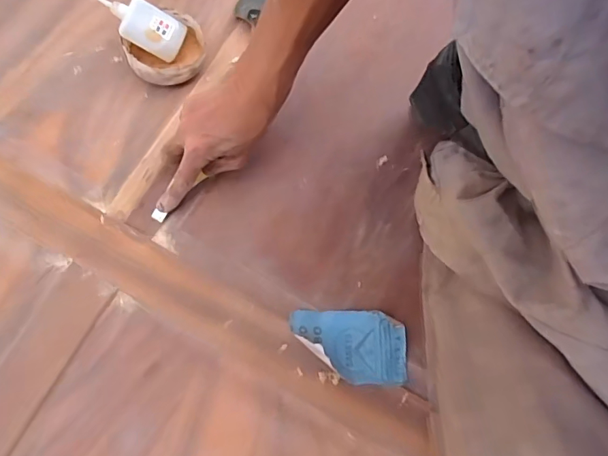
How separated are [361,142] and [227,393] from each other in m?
0.302

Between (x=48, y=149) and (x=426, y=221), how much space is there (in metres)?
0.416

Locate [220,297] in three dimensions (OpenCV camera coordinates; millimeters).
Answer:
(-86, 69, 492)

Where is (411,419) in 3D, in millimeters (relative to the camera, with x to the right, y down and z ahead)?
(95, 174, 482)

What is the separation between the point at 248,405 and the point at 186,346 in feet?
0.259

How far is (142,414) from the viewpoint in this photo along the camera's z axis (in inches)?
17.99

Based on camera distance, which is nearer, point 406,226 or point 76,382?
point 76,382

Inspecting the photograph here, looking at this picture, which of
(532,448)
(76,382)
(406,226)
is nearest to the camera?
(532,448)

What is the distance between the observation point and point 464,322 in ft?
1.278

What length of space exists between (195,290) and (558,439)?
0.318 m

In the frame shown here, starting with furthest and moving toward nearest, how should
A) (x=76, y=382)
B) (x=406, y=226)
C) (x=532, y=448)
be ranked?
(x=406, y=226) → (x=76, y=382) → (x=532, y=448)

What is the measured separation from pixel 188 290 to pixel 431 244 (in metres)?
0.240

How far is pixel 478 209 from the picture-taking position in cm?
37.0

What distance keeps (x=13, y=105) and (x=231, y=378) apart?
0.400m

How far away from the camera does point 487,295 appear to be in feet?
1.263

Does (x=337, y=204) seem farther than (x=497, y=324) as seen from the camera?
Yes

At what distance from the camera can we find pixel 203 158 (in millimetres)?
458

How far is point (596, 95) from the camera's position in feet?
0.678

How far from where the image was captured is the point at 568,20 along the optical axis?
0.609 feet

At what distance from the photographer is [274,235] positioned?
51.2 cm

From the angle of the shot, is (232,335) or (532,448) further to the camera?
(232,335)

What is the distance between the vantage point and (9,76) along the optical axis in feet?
1.775

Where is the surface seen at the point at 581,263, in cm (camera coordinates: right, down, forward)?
(14.9, 1.8, 28.5)
